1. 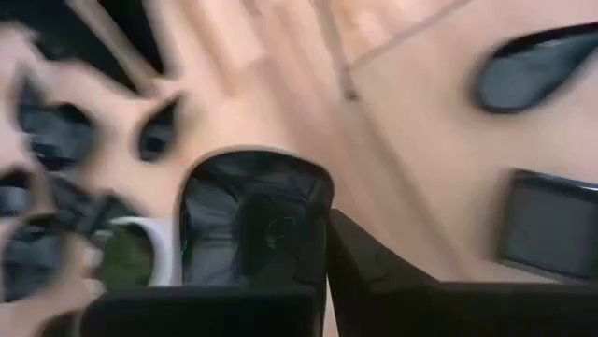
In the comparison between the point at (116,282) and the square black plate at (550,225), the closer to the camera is the square black plate at (550,225).
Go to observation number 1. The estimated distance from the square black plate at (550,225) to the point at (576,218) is 1.5 cm.
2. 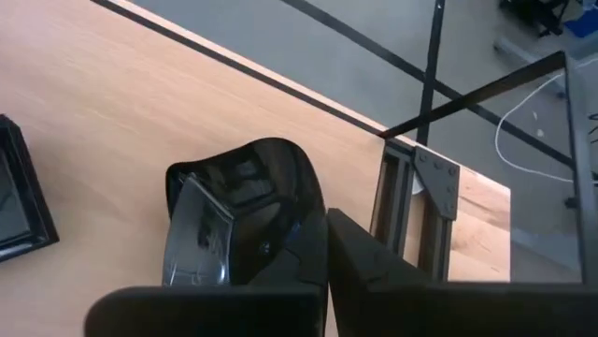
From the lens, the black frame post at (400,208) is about 28.7 cm away.
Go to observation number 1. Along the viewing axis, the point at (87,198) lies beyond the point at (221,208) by 23.4 cm.
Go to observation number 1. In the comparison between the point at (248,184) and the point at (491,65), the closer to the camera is the point at (248,184).
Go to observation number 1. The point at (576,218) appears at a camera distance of 19.3 cm.
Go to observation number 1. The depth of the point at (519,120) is 22.3 cm.
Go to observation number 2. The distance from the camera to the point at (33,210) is 14.3 cm.
